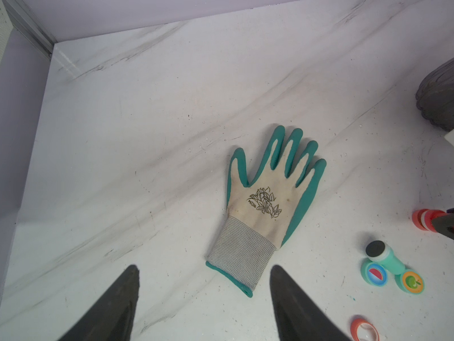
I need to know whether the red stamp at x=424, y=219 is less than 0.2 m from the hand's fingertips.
no
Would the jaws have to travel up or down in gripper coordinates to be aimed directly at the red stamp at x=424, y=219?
down
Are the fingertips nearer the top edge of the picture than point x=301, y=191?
no
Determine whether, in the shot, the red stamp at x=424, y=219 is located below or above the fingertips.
above
